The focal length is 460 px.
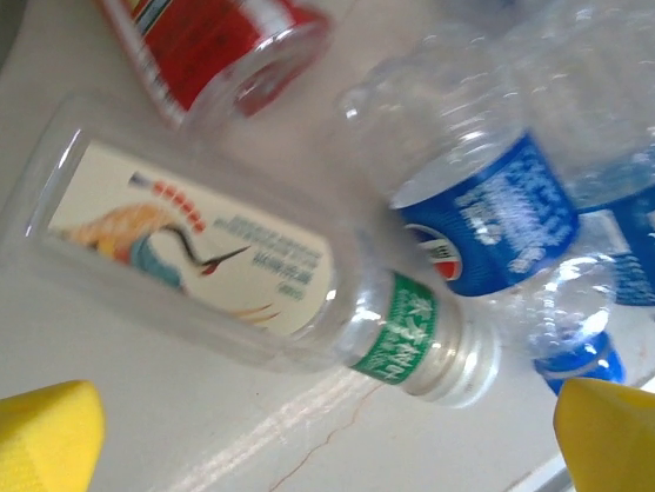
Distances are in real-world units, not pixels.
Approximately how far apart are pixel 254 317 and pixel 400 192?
0.226 feet

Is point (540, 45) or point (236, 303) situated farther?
point (540, 45)

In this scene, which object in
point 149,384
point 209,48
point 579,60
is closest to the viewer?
point 209,48

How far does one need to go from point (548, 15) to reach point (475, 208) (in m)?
0.076

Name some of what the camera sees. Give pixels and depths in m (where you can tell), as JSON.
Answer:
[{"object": "crane-labelled clear bottle", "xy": [215, 257]}, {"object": "blue-labelled bottle", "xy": [485, 215], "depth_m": 0.153}]

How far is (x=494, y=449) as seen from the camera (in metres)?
0.216

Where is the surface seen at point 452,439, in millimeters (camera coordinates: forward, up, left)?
(212, -87, -56)

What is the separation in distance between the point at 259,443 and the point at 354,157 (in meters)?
0.127

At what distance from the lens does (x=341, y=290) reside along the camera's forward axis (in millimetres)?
142

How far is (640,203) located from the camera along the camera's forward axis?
165 millimetres

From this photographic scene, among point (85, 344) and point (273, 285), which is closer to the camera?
point (273, 285)

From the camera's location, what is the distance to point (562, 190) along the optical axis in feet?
0.531

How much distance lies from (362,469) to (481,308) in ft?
0.298

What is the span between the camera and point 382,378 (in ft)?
0.540

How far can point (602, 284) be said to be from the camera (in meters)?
0.166

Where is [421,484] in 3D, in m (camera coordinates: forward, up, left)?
(0.209, -0.106, -0.042)

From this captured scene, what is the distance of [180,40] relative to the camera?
0.131m

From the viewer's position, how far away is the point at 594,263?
0.164 meters
